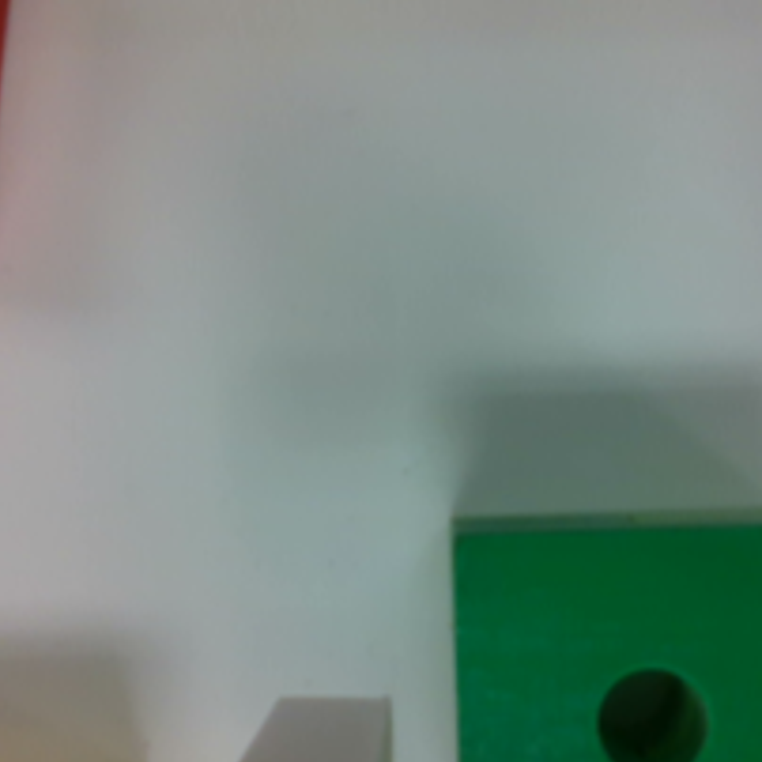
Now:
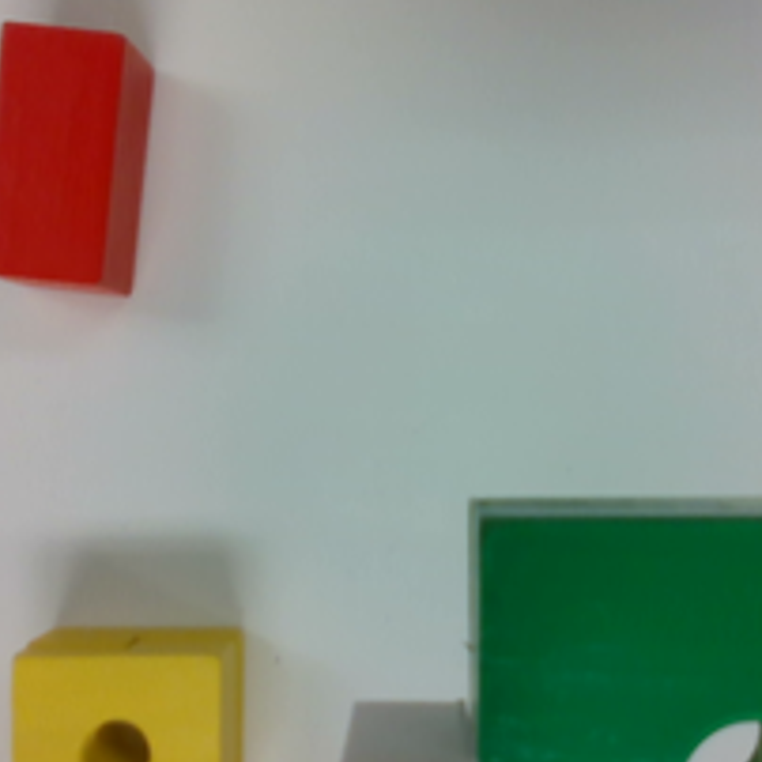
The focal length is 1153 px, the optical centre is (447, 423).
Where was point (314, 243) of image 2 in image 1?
[253, 195]
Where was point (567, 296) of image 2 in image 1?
[629, 271]
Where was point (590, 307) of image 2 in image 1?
[662, 287]
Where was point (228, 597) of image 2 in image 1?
[126, 725]
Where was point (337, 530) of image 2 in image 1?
[289, 621]
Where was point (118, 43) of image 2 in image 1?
out of view
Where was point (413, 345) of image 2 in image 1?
[400, 345]
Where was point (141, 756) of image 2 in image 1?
out of view
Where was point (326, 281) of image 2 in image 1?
[270, 251]
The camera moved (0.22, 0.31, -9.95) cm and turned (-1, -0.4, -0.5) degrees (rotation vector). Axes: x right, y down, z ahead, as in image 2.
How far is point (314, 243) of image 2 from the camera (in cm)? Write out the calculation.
Same point in image 1: (253, 195)
Lens distortion: small
Without the rotation = (253, 195) rotated by (1, 0.4, 0.5) degrees = (263, 173)
Shift in y = 173 - 243 = -70 px
Pixels from centre = 173 - 423 = -250 px
Depth = (focal length * move down - pixels from centre * move ahead) / shift = (1153 * 0.31 - (-250) * (-9.95)) / (-70) = (357.43 - 2487.5) / (-70) = -2130.07 / (-70) = 30.4 cm
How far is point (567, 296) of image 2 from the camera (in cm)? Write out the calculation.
Same point in image 1: (629, 271)
Lens distortion: small
Without the rotation = (629, 271) rotated by (1, 0.4, 0.5) degrees = (639, 252)
Shift in x = 639 - 567 = 72 px
Pixels from centre = 639 - 447 = 192 px
Depth = (focal length * move right - pixels from centre * move ahead) / shift = (1153 * 0.22 - 192 * (-9.95)) / 72 = (253.66 - (-1910.4)) / 72 = 2164.06 / 72 = 30.1 cm
